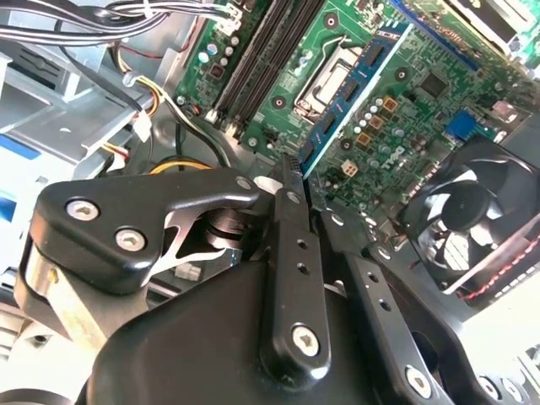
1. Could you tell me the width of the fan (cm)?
9 centimeters
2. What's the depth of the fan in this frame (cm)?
22 centimeters
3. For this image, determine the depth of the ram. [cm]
15 centimeters
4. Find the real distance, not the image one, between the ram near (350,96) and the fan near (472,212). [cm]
14 centimeters
